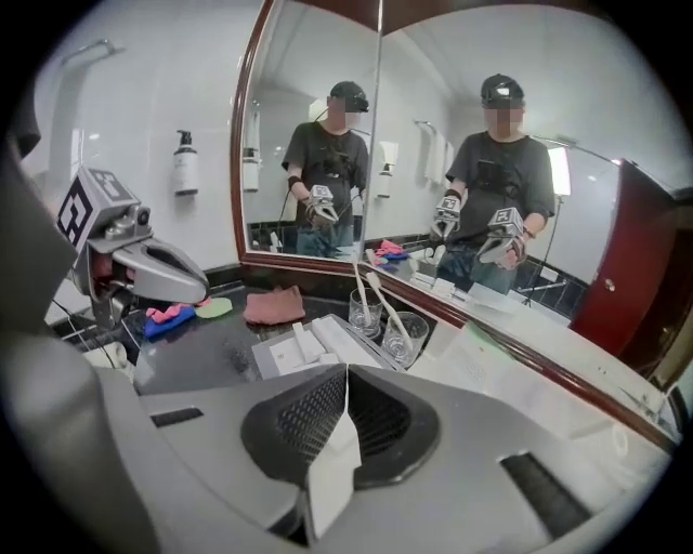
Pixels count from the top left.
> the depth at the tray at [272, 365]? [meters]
0.238 m
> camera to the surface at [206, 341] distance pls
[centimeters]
30.3 cm
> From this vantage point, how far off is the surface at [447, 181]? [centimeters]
107.9 cm
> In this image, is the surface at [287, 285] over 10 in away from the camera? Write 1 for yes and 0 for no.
1
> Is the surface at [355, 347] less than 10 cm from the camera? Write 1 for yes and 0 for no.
0
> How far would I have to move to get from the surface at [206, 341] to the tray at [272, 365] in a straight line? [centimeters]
22.2 cm
